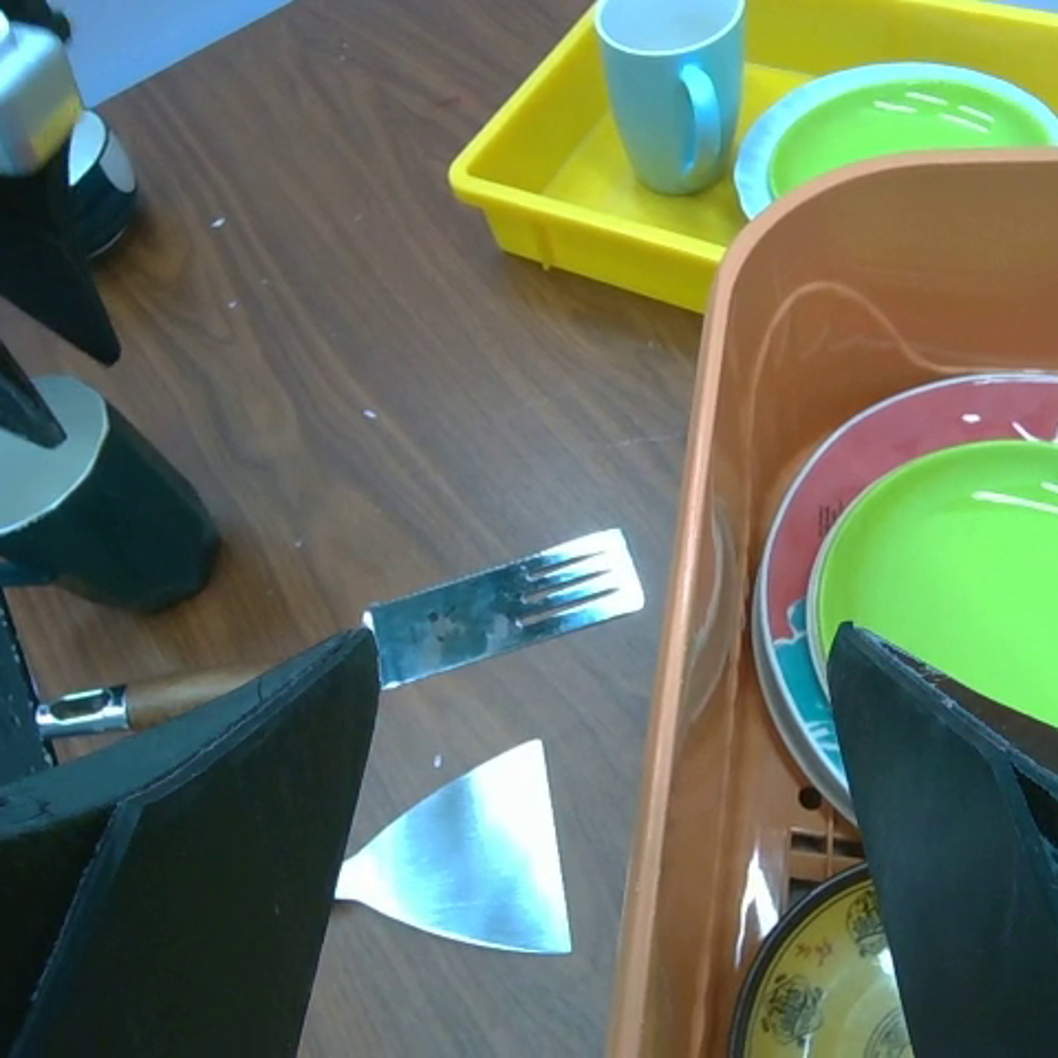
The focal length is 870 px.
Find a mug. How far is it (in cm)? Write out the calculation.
Pixel: (671, 54)
Endpoints: (611, 96), (739, 96)
Apparent span = 739 − 611 = 128 px
Physical span ≈ 7.2 cm
Distance = focal length × physical span / apparent span = 870 × 7.2 / 128 = 48.9 cm
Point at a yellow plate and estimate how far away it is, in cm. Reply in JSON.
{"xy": [818, 997], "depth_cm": 29.9}
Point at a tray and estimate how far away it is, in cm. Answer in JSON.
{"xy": [549, 175], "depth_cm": 56.5}
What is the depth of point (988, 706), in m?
0.105
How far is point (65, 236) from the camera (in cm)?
35.0
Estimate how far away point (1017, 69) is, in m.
0.505
